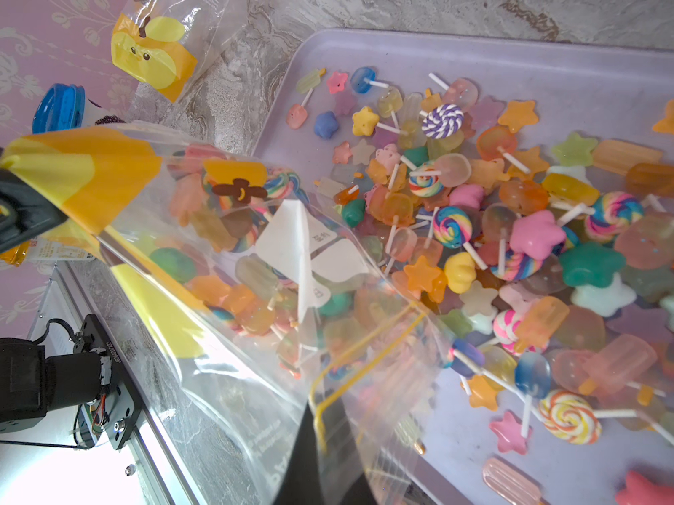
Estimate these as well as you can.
Query: Say which is nearer to the lens: the spot at <617, 305> or the spot at <127, 24>.
(A) the spot at <127, 24>
(B) the spot at <617, 305>
Result: B
Query: What's nearer the camera in this picture, the spot at <532, 376> or the spot at <52, 57>?
(A) the spot at <532, 376>
(B) the spot at <52, 57>
Result: A
Query: How far are the spot at <154, 181> and the spot at <532, 376> from each other?
(A) 0.12 m
(B) 0.35 m
(C) 0.59 m
(D) 0.21 m
Result: D
Query: How far are the spot at <617, 305> and the spot at <391, 112> from each other?
(A) 0.33 m
(B) 0.10 m
(C) 0.61 m
(D) 0.18 m
Result: D
Query: What's farther from the viewpoint: the spot at <391, 112> or the spot at <154, 181>?
(A) the spot at <154, 181>
(B) the spot at <391, 112>
Result: B
Query: The spot at <624, 33> — depth?
(A) 0.18 m
(B) 0.09 m
(C) 0.05 m
(D) 0.02 m
Result: A
